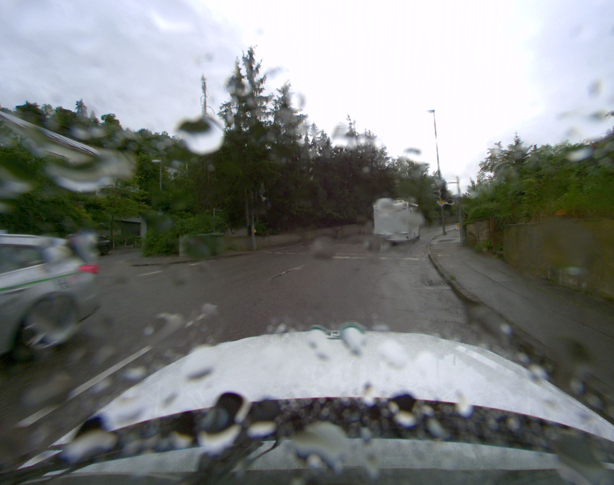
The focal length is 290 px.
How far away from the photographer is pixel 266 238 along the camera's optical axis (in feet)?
67.7

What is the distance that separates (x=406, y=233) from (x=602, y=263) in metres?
12.5

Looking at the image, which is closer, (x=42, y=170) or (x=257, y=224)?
(x=257, y=224)

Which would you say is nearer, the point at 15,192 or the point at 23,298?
the point at 23,298

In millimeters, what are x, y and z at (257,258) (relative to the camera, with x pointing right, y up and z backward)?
(-2138, -684, -13272)

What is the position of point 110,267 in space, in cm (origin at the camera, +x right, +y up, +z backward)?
(-295, -35, -476)

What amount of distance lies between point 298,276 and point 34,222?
2316 cm

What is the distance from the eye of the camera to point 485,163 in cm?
5875

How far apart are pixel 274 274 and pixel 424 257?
259 inches

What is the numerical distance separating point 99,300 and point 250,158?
48.9ft

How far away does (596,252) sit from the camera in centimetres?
461

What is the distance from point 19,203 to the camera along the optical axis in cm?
1960

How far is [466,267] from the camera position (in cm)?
813

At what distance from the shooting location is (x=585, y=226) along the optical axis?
4857 millimetres

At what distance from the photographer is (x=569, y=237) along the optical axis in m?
5.24

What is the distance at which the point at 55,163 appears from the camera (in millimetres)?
25489

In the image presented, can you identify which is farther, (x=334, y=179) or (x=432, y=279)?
(x=334, y=179)

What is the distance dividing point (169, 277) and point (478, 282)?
8396 millimetres

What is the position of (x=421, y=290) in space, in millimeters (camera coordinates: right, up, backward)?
(2690, -1099, -6649)

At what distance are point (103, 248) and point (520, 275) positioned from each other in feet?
27.7

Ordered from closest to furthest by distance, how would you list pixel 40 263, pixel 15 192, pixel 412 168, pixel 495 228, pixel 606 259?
1. pixel 40 263
2. pixel 606 259
3. pixel 495 228
4. pixel 15 192
5. pixel 412 168

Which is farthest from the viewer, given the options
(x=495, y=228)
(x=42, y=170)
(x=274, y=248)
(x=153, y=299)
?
(x=42, y=170)

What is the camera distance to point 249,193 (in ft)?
70.0
